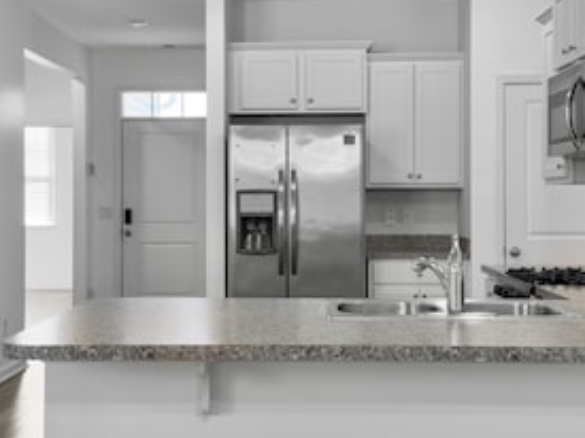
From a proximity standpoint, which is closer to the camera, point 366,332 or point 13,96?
point 366,332

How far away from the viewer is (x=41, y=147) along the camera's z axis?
12.0m

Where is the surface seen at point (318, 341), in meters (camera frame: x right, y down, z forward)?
(0.06, 0.31, 2.25)

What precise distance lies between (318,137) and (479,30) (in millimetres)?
1238

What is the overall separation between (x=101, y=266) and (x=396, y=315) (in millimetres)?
6225

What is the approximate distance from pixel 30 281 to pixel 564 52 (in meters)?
9.41

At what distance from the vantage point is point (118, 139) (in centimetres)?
877

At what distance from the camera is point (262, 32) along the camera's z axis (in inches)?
252

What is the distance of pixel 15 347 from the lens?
2247 millimetres

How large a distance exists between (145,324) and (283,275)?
310 cm

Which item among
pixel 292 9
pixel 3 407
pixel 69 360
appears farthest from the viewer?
pixel 292 9

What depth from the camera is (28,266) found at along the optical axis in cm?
1197

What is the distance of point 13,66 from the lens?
20.8ft

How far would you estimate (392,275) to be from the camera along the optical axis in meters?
5.98

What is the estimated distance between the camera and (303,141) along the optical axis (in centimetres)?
563

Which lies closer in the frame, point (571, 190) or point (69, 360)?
point (69, 360)

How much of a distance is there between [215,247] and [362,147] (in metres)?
1.14

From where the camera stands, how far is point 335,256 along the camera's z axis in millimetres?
5643

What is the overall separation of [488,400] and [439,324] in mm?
247

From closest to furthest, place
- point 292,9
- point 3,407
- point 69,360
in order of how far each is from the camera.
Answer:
point 69,360 < point 3,407 < point 292,9

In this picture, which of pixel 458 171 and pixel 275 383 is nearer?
pixel 275 383

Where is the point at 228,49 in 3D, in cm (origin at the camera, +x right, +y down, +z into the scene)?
(-43, -113, 595)

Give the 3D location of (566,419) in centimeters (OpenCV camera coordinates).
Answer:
(74, 54, 244)
